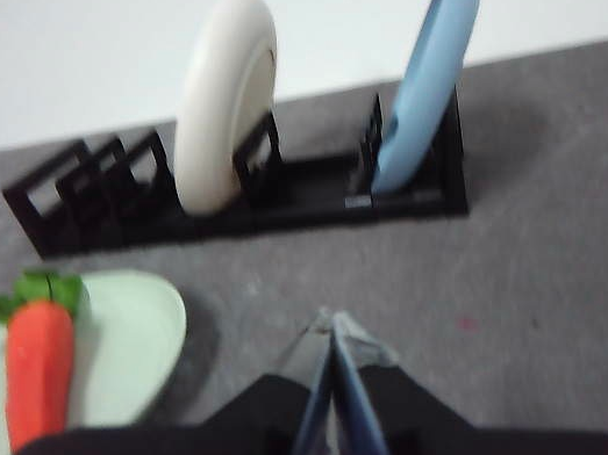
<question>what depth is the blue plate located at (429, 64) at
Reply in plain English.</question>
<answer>Looks like 34.0 centimeters.</answer>
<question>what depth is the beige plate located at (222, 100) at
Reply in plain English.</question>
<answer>Looks like 37.8 centimeters.</answer>
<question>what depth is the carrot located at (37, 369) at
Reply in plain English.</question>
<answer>Looks like 31.9 centimeters.</answer>
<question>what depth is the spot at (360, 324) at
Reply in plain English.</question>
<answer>Looks like 32.6 centimeters.</answer>
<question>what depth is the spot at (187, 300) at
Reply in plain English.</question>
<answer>Looks like 40.1 centimeters.</answer>
